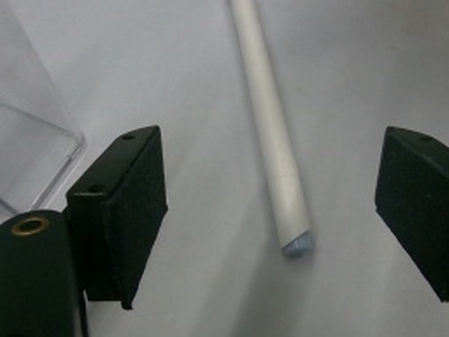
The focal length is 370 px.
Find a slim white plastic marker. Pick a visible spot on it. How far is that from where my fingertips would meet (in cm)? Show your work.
Where the fingertips would meet: pixel (261, 153), depth ≈ 10.8 cm
Slim white plastic marker: pixel (271, 118), depth ≈ 15.7 cm
Ahead = object depth - fingertip depth = 15.7 - 10.8 = 4.9 cm
Right of the fingertips ≈ 0.6 cm
Down from the fingertips ≈ -1.7 cm
Straight-line distance = sqrt(ahead^2 + right^2 + down^2) = sqrt(4.9^2 + 0.6^2 + (-1.7)^2) = 5.2 cm
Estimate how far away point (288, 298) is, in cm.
13.4
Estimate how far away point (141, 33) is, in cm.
19.3
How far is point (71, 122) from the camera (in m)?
0.146
